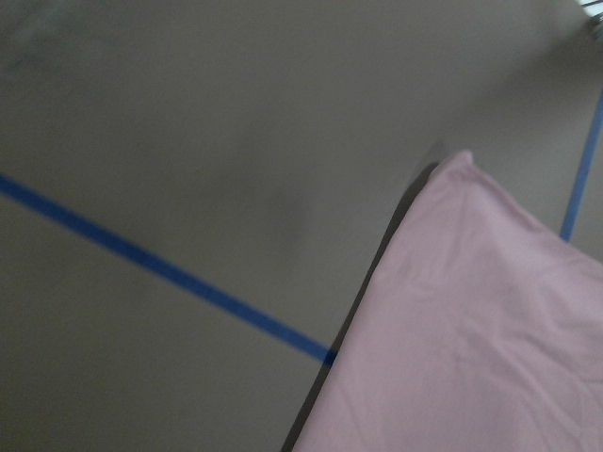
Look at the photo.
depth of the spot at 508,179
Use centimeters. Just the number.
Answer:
34.0
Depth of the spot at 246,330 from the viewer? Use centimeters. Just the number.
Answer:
26.1
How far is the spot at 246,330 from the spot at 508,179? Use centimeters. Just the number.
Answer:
23.1
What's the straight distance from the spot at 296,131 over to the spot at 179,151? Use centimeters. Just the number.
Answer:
8.0
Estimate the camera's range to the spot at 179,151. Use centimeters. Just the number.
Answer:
27.7
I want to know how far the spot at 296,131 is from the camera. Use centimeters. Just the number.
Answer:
30.3
